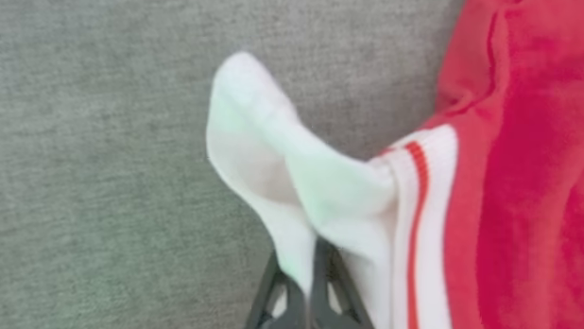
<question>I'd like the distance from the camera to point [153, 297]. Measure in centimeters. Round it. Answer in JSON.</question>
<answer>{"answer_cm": 12}</answer>
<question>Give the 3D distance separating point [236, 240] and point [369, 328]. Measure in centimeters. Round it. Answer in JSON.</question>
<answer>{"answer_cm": 6}</answer>
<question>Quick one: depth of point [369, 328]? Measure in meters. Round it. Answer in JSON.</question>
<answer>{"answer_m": 0.08}</answer>
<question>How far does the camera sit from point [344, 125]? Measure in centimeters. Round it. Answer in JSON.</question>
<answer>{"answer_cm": 13}</answer>
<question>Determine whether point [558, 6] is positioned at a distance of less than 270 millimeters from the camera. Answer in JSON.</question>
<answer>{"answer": true}</answer>
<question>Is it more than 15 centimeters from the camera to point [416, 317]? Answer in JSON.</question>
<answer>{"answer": false}</answer>
